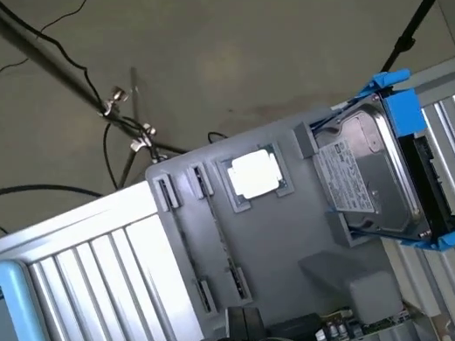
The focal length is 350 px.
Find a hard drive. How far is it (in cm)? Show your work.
Position in the image: (359, 161)
Opposite edges: (341, 112), (387, 235)
Size in pixels = sqrt((387 - 341)^2 + (235 - 112)^2) = 131 px
Physical size: about 10.1 cm
Distance = focal length * physical size / size in pixels = 350 * 10.1 / 131 = 27.0 cm
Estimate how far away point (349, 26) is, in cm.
126.6
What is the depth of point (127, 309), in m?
0.36
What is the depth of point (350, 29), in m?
1.26
